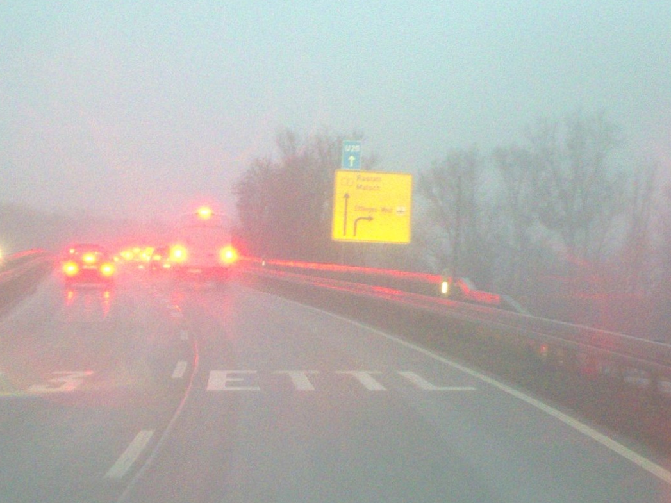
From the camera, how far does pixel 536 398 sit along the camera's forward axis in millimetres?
69051

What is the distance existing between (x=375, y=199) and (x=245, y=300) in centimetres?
519

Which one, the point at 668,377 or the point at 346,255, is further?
the point at 668,377

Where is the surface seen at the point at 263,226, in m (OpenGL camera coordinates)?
(-2.27, 0.77, -69.43)

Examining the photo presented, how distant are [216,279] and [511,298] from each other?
9.33 m

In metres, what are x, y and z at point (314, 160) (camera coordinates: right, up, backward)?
(-0.67, 2.85, -69.48)

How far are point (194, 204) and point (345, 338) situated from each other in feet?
20.9

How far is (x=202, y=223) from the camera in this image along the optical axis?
69.3 metres

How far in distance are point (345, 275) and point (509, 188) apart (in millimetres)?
5850

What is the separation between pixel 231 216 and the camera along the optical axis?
69.3 m

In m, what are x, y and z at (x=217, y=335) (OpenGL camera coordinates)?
(-3.72, -2.63, -69.18)

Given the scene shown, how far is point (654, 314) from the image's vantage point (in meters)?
75.3

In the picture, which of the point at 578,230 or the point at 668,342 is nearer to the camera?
the point at 578,230

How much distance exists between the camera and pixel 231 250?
228ft

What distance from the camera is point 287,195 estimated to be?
6943 cm

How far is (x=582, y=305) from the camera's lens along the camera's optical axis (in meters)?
69.1

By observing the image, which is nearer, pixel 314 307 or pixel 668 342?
pixel 314 307

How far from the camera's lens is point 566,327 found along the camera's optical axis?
69142mm

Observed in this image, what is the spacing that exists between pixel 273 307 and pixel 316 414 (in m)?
3.66

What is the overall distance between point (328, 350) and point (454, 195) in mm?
6281

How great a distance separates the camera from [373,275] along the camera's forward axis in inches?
2735
